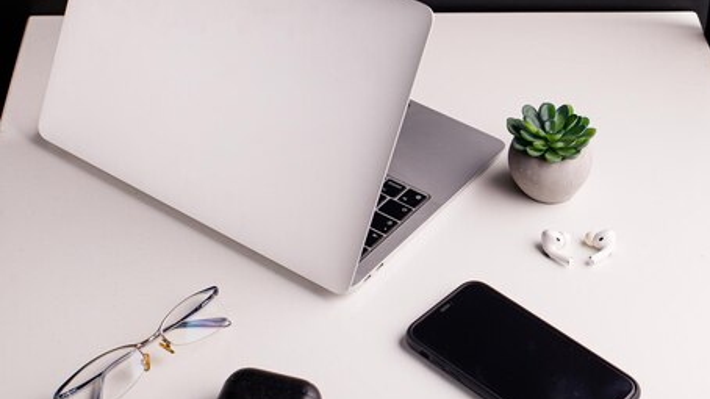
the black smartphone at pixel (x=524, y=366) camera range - 100 centimeters
